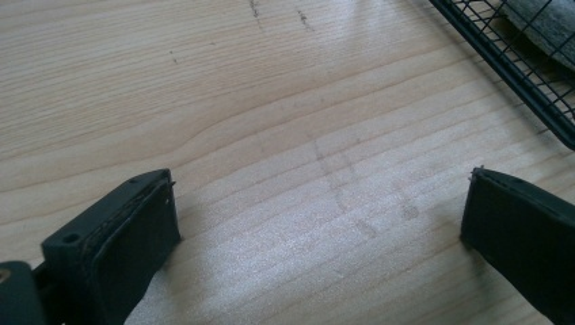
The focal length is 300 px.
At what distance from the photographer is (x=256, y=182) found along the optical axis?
104mm

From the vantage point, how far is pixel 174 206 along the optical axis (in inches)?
3.20

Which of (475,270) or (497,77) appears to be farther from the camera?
(497,77)

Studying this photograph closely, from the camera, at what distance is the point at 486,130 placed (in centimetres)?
11.3

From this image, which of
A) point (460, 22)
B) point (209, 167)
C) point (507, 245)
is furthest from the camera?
point (460, 22)

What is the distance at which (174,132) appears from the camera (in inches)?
4.44

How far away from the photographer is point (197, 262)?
0.299ft

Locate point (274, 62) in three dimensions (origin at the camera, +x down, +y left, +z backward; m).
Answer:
(-0.044, 0.006, -0.129)

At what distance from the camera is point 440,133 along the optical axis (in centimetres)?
11.2

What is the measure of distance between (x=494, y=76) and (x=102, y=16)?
184 millimetres

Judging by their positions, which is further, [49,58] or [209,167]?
[49,58]

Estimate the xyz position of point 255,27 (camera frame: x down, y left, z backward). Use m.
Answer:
(-0.064, 0.015, -0.139)

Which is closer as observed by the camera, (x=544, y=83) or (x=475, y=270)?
(x=475, y=270)

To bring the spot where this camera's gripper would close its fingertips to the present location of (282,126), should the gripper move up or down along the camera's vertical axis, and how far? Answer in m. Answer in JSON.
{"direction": "up", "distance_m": 0.021}

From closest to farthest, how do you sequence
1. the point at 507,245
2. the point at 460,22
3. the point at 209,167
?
the point at 507,245
the point at 209,167
the point at 460,22

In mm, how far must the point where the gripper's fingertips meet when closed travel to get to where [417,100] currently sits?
54

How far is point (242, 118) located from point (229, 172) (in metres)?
0.024

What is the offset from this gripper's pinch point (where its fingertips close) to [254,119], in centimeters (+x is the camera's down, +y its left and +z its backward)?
(-2.4, 2.3, -0.2)

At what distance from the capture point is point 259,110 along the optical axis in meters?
0.117

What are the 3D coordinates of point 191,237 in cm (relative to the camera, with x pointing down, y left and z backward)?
(2.4, 3.1, -9.5)

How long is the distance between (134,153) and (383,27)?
0.122m

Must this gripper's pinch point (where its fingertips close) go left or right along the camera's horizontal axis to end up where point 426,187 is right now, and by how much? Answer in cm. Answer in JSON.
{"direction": "right", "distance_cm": 3.9}

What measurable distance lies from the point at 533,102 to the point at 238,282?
0.124 meters

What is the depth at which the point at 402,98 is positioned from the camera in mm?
120

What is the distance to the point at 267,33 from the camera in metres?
0.138

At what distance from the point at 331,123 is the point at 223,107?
4.4 centimetres

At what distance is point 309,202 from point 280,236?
0.015m
